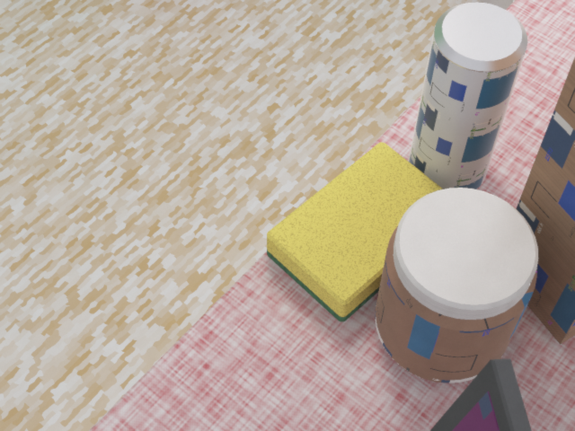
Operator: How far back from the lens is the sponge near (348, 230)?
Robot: Roughly 0.589 m
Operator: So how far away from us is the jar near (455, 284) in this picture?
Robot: Roughly 0.490 m
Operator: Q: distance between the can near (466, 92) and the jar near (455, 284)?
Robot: Roughly 0.118 m
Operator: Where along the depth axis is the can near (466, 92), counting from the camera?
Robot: Roughly 0.540 m
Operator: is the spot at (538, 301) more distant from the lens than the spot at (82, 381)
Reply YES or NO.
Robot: NO
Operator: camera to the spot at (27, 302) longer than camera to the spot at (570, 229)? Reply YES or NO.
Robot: YES
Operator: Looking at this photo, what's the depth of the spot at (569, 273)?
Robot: Roughly 0.530 m
